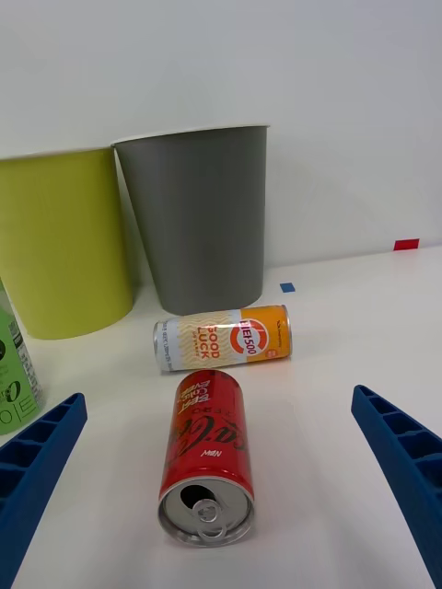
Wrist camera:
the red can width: 48 mm
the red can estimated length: 109 mm
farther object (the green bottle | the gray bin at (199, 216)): the gray bin
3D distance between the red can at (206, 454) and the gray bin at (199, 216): 297 mm
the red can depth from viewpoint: 195 mm
